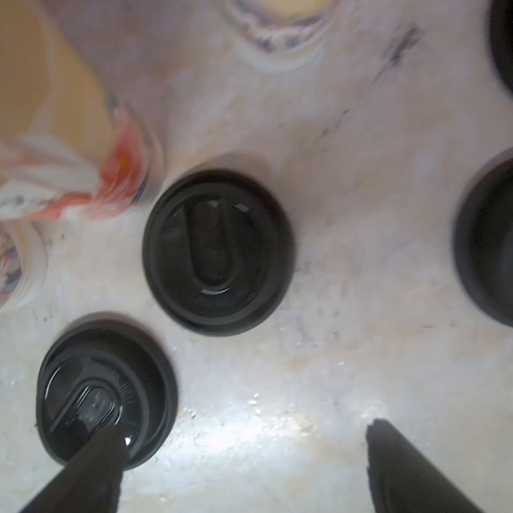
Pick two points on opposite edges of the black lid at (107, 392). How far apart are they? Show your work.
Physical span ~ 8.7 cm
Opposite edges: (36, 387), (177, 397)
Span in the image = sqrt((177 - 36)**2 + (397 - 387)**2) = 141 px
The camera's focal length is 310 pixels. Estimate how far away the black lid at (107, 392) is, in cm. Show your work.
Depth = focal length * physical span / span in the image = 310 * 8.7 / 141 = 19.1 cm
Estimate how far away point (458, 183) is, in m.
0.172
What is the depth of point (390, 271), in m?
0.179
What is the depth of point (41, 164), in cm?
9.0
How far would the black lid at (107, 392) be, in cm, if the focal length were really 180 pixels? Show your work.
Depth = focal length * physical span / span in the image = 180 * 8.7 / 141 = 11.1 cm
